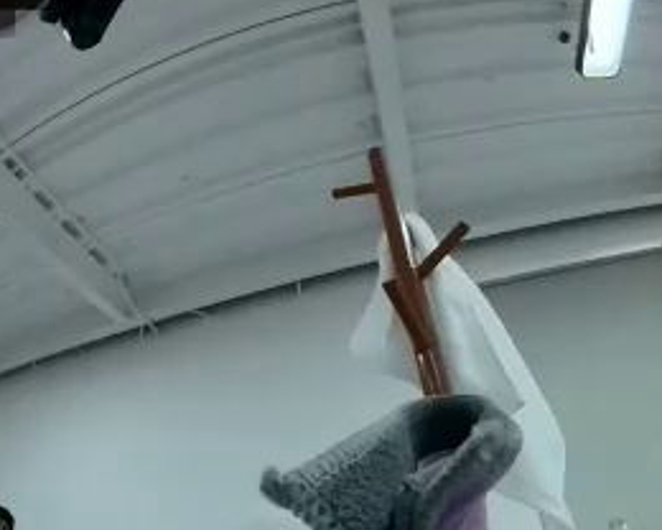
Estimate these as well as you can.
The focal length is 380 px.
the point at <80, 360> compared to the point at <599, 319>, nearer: point at <599, 319>
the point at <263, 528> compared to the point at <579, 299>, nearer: point at <263, 528>
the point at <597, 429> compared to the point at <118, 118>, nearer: point at <597, 429>
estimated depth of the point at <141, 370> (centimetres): 235
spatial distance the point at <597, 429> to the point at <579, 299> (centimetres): 81
